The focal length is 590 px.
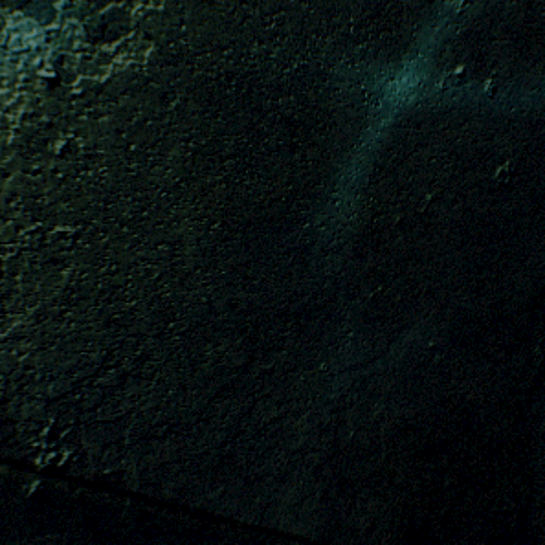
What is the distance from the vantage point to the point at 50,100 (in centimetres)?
96

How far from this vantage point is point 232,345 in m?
1.18

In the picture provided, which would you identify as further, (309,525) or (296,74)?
(309,525)

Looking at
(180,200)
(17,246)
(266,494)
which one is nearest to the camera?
(17,246)

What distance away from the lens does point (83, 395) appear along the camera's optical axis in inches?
41.6

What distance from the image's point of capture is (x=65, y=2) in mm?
935

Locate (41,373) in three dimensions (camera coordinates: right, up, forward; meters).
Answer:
(-0.36, -0.17, 1.02)

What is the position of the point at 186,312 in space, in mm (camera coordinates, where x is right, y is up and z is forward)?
(-150, -78, 1129)

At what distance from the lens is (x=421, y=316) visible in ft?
4.40

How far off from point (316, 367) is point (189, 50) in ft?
2.17

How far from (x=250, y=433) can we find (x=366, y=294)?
383mm

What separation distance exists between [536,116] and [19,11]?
100cm

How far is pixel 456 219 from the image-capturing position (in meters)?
1.30

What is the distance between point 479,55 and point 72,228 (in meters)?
0.85

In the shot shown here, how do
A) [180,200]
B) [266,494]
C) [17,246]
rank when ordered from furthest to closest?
[266,494]
[180,200]
[17,246]

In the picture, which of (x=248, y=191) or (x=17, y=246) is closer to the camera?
(x=17, y=246)

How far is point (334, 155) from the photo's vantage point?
1.17m

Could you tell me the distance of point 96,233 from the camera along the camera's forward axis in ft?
3.38

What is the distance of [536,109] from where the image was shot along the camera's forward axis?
4.10 feet

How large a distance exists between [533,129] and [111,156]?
2.93 ft

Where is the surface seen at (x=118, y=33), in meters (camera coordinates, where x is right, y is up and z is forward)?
(-0.23, 0.36, 0.97)

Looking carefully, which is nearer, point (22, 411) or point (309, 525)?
point (22, 411)

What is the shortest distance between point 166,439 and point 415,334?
60 centimetres
